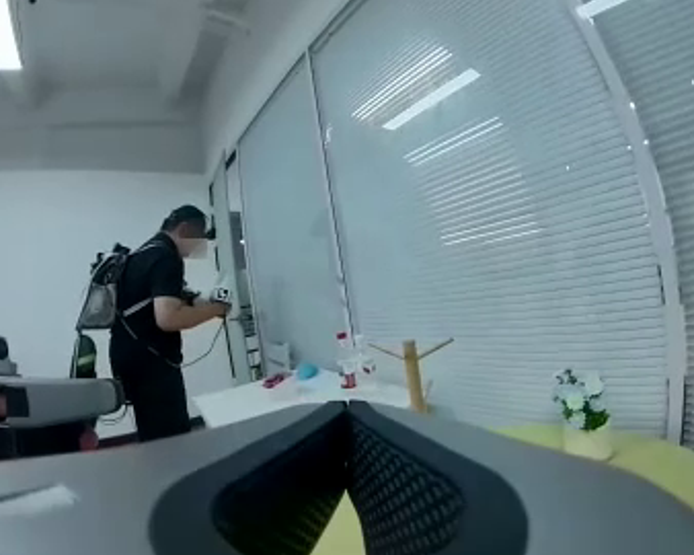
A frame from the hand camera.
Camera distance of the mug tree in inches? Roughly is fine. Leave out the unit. 19
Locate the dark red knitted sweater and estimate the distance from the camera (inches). no dark red knitted sweater in this image
